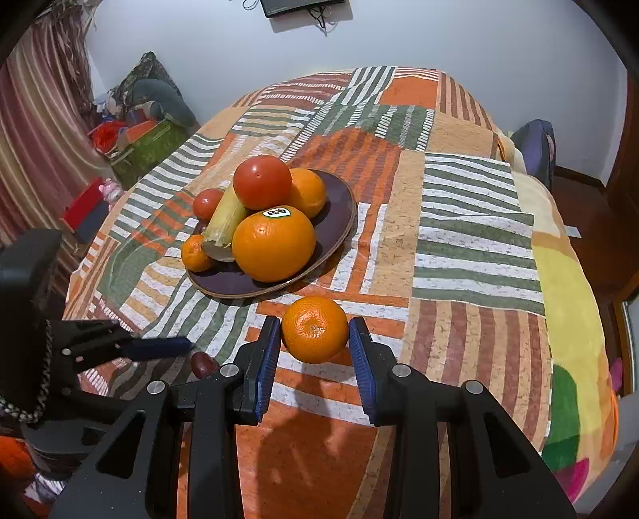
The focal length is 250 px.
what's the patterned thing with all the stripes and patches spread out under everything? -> a patchwork cloth
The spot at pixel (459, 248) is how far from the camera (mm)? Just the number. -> 192
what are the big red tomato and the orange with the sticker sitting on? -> they're sitting on a dark round plate.
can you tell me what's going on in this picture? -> black gripper jaws are reaching toward a small orange fruit on a colorful striped cloth, with a dish of fruit and tomatoes behind it and toys in the background.
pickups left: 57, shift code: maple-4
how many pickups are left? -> there are 57 pickups left.
